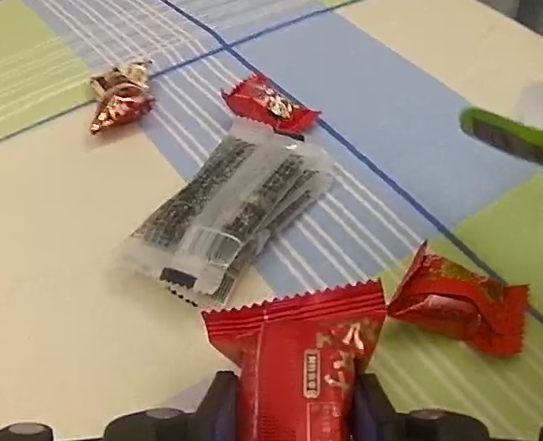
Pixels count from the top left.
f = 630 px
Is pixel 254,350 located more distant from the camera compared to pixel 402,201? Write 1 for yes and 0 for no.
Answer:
0
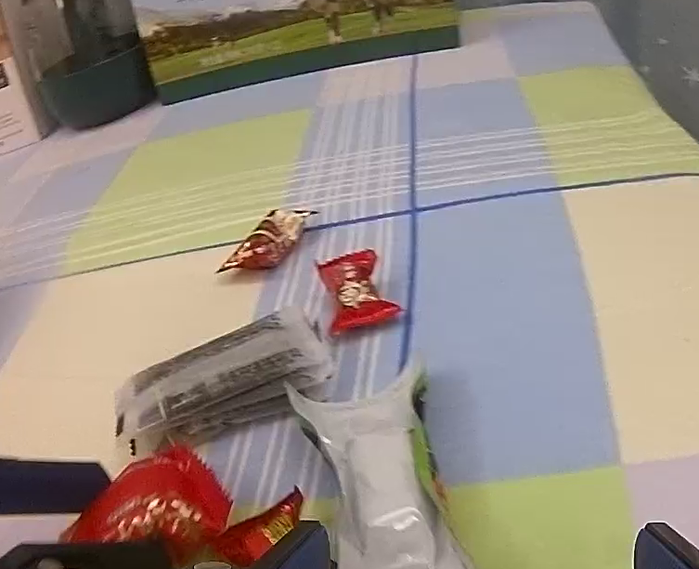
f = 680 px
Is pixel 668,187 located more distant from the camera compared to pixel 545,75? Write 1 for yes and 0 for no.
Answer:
0
